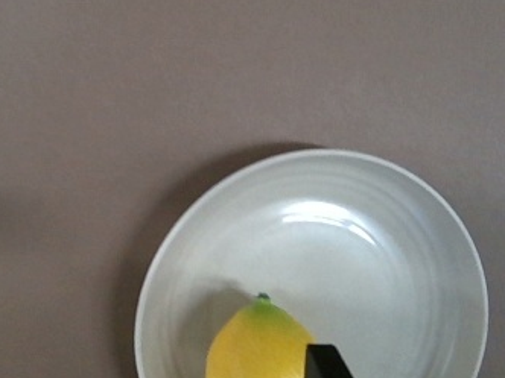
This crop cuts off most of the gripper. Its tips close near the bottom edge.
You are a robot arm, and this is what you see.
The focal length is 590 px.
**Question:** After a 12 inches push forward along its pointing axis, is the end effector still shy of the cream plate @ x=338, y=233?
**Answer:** No

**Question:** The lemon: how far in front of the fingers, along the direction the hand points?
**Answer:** 4.6 inches

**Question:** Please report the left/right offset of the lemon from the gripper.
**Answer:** 2.1 inches right

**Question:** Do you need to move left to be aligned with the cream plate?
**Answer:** No

